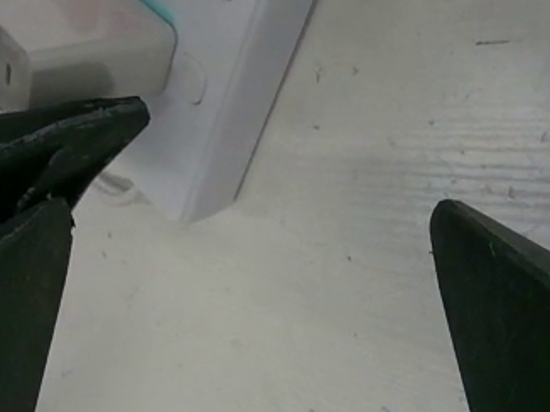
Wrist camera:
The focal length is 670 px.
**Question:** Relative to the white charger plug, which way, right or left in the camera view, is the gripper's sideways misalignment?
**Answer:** right

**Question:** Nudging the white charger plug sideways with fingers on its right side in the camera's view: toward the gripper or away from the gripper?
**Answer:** away from the gripper

